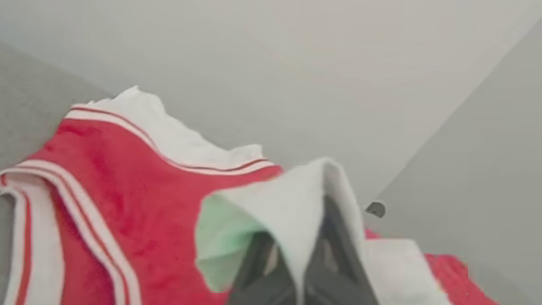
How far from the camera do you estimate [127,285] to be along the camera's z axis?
0.254 metres

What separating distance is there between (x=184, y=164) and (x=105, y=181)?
0.067 m

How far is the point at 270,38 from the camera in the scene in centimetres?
62.7

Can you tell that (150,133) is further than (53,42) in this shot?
No

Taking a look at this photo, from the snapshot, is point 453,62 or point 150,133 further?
point 453,62

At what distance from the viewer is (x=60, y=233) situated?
0.868ft

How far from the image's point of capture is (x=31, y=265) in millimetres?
241

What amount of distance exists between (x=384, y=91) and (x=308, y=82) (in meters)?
0.114

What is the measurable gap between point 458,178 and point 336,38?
0.327 meters

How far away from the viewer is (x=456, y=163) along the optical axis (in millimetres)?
783

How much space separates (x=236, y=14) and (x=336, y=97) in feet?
0.610

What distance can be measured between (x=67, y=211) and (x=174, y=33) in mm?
379

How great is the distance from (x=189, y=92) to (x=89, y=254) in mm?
418

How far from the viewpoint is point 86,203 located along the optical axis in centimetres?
28.2

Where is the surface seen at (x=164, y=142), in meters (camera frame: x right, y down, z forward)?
(-0.079, -0.008, 0.373)

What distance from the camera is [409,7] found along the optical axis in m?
0.621

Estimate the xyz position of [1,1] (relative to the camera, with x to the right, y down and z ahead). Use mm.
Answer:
(-302, -170, 563)

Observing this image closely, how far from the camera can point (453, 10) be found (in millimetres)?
633

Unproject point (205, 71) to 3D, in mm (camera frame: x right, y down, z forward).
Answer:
(-85, -106, 645)

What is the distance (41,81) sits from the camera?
365 millimetres
